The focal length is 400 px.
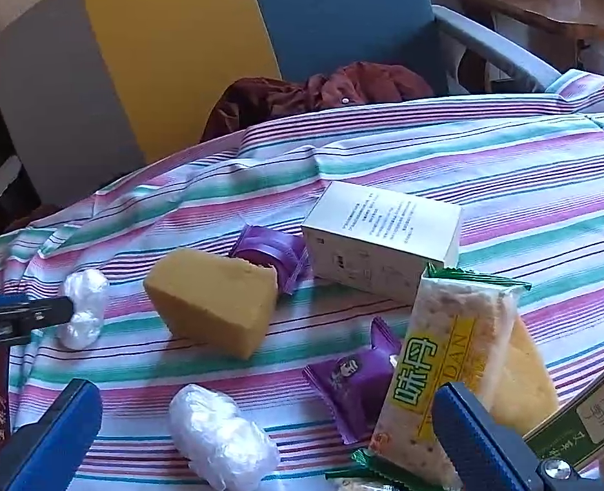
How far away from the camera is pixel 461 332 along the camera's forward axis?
0.168 m

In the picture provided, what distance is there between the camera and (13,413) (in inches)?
9.37

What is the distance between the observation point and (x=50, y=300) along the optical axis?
216 millimetres

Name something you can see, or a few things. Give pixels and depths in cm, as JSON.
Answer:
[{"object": "striped cloth", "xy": [592, 215], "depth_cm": 26.5}, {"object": "yellow sponge", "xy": [214, 299], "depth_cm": 23.6}, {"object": "green-and-white box", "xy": [585, 418], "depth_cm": 12.5}, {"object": "maroon cloth", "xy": [321, 92], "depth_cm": 51.4}, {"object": "white box", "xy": [382, 240], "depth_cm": 23.1}]

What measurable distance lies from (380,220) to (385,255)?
0.023 meters

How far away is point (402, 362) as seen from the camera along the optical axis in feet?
0.584

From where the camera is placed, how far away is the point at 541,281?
0.239 m

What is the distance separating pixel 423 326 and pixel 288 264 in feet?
0.399

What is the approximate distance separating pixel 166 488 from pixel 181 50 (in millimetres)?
832

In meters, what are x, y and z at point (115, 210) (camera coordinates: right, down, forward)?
(-0.201, -0.040, 0.396)

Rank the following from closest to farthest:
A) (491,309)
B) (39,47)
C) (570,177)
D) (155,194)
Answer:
(491,309)
(570,177)
(155,194)
(39,47)

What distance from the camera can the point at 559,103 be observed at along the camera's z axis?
399mm

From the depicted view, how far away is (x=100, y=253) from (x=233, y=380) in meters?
0.213

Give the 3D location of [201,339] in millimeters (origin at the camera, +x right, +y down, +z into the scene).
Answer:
(-67, 64, 257)

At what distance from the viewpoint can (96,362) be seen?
10.67 inches

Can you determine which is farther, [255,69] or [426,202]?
[255,69]

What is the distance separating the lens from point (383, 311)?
0.840 feet

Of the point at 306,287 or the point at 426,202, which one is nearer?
the point at 426,202
